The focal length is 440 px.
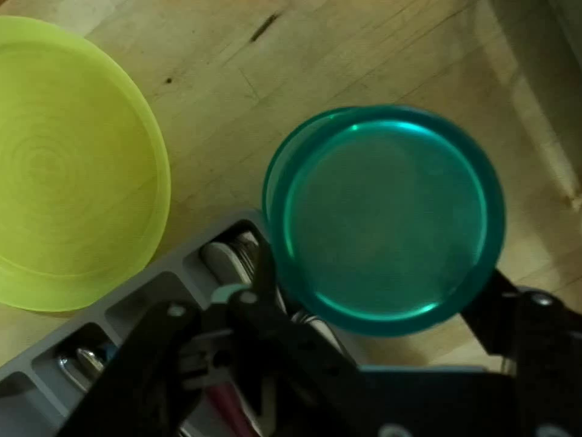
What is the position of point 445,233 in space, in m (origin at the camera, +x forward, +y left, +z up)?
(0.145, -0.050, -0.005)

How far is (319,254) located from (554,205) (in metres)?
0.201

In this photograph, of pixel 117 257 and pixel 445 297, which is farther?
pixel 117 257

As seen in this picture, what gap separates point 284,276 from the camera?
0.492 ft

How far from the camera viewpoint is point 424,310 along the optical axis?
147 mm

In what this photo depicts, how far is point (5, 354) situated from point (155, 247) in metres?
0.166

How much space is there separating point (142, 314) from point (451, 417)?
0.249 meters

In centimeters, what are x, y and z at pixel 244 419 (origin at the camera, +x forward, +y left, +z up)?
(31.1, 3.3, -14.1)

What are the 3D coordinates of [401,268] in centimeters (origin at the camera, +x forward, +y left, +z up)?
(14.9, -3.7, -1.7)

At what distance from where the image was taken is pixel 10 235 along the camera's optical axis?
307mm

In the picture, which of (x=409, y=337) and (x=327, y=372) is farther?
(x=409, y=337)

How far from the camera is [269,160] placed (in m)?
0.283

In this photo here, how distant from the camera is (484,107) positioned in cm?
26.6

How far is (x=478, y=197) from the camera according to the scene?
0.141 meters

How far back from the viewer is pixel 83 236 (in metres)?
0.303

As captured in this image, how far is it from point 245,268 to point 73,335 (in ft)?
0.394

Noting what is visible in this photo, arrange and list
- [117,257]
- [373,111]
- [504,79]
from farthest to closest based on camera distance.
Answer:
1. [117,257]
2. [504,79]
3. [373,111]

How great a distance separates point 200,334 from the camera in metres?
0.112

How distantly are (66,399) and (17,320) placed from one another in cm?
7.8

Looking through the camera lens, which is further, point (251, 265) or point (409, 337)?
point (409, 337)

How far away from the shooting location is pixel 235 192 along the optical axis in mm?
290

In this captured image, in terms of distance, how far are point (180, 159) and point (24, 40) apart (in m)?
0.115

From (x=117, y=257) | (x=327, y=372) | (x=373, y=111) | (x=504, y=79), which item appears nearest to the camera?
(x=327, y=372)
